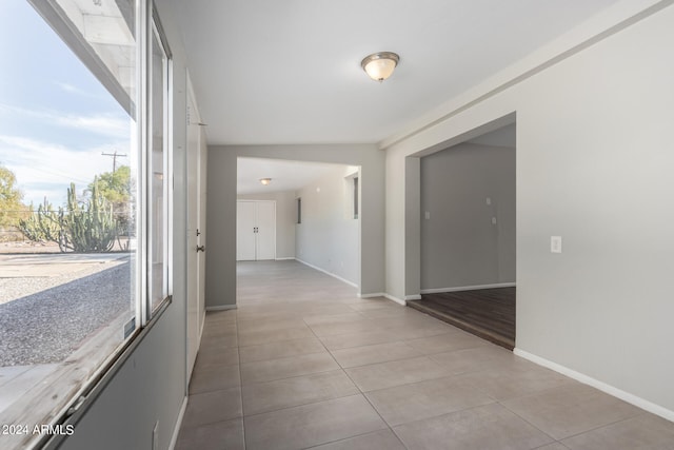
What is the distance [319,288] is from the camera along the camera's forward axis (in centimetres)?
577

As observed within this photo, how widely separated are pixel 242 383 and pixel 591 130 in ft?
9.93

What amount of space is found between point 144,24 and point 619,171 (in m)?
2.74

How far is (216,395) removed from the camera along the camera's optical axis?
2.15m

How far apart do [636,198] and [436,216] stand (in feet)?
10.1

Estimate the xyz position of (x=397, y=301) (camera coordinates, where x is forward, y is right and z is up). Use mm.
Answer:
(4703, 876, -1113)

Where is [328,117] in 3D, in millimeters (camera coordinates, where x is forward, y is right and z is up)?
(3758, -104, 1242)

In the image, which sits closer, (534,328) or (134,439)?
(134,439)

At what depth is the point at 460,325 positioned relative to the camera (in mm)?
3525

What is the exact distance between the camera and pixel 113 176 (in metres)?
0.93

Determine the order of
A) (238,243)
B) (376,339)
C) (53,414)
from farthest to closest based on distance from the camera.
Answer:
(238,243) → (376,339) → (53,414)

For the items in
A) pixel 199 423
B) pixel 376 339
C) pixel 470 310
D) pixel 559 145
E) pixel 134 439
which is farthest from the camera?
pixel 470 310

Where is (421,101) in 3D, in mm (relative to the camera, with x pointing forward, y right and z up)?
(3369, 879, 1277)

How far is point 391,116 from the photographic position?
3801 millimetres

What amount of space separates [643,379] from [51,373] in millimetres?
2836

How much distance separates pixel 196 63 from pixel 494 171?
15.6 ft

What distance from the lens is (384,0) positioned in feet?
6.14

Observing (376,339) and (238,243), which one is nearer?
(376,339)

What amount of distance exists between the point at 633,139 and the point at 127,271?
2803mm

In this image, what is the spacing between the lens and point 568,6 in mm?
1955

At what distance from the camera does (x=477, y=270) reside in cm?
529

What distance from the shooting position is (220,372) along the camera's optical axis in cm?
249

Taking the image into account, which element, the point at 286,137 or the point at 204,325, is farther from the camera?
the point at 286,137
